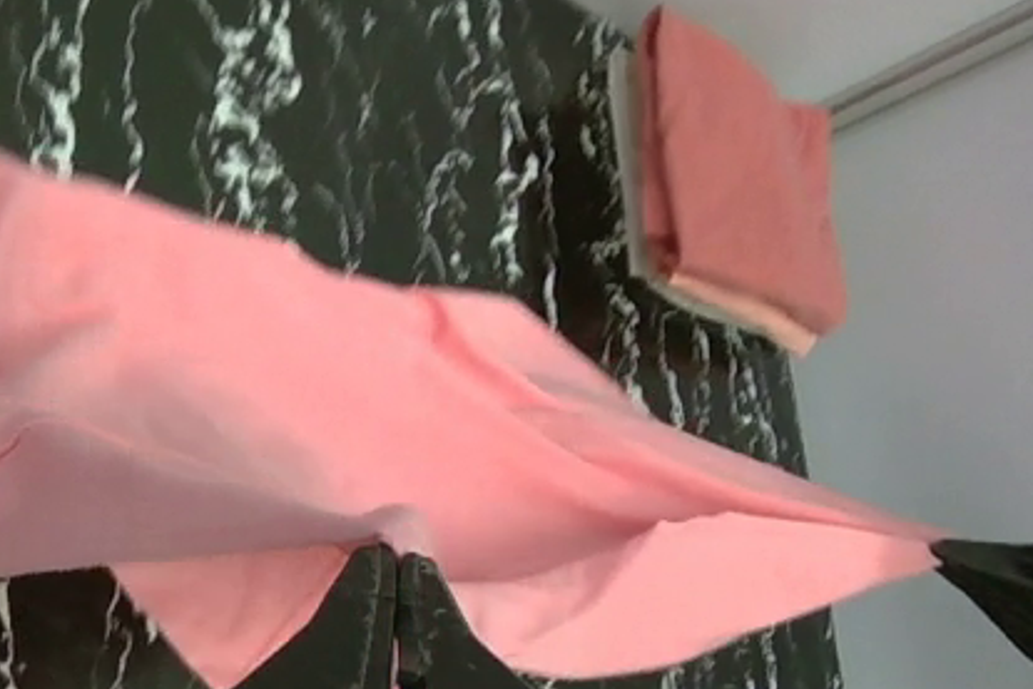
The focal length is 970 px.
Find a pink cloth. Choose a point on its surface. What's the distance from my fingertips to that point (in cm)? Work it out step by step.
Where the fingertips would meet: pixel (399, 578), depth ≈ 14.9 cm
Pink cloth: pixel (738, 220), depth ≈ 73.5 cm
Forward = object depth − fingertip depth = 73.5 − 14.9 = 58.6 cm
Right of the fingertips ≈ 25.0 cm
Down from the fingertips ≈ -19.6 cm
Distance = √(forward² + right² + down²) = √(58.6² + 25.0² + (-19.6)²) = 66.7 cm
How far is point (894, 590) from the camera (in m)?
0.87
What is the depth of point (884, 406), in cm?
90.5
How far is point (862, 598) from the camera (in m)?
0.89
